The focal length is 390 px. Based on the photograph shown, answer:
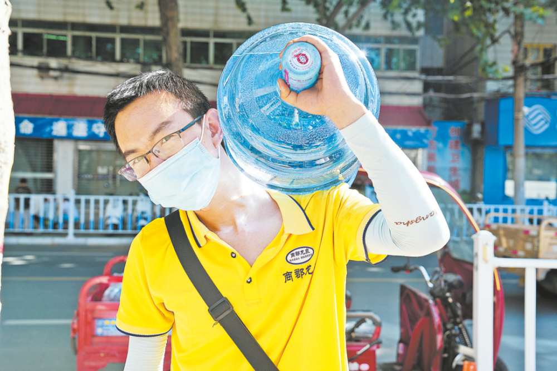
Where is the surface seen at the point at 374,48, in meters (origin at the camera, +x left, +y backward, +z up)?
(-2.79, -11.36, 4.00)

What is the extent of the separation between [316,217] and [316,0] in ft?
27.0

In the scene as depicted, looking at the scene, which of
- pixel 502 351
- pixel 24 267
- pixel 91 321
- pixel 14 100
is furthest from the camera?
pixel 14 100

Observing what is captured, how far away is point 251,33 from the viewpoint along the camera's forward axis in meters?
11.1

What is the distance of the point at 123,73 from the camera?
1060 centimetres

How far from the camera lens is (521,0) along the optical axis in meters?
7.03

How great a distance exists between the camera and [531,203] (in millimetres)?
11680

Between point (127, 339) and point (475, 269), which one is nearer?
point (475, 269)

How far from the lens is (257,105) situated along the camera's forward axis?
114 cm

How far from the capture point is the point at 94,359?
2592 mm

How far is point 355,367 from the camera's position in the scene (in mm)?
2545

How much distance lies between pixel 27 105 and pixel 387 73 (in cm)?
982

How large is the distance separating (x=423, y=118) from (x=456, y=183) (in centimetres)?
314

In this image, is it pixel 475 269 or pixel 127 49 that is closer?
pixel 475 269

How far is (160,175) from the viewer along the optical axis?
1191 millimetres

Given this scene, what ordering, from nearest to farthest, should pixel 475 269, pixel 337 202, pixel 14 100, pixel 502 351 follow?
pixel 337 202
pixel 475 269
pixel 502 351
pixel 14 100

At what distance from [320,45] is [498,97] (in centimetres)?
1269

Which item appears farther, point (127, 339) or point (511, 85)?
point (511, 85)

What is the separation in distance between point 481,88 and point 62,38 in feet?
41.9

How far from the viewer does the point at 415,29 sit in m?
9.41

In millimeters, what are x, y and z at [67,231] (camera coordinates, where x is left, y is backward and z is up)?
(4921, -9047, -1063)

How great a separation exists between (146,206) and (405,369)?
7329 millimetres

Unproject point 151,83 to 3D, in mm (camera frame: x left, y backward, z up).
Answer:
(373, -1144, 302)
